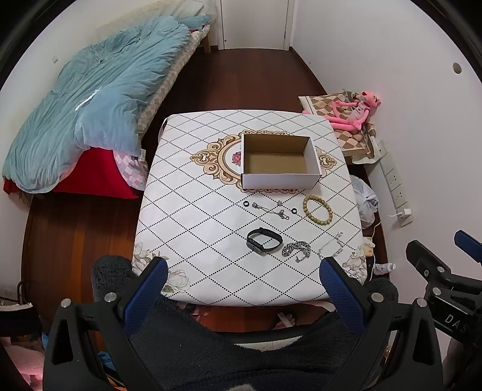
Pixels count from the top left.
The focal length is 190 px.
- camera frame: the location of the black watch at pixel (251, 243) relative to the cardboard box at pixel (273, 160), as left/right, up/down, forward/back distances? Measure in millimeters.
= 64 left, 203 down, 95 back
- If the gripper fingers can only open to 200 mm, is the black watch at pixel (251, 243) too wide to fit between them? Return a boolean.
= false
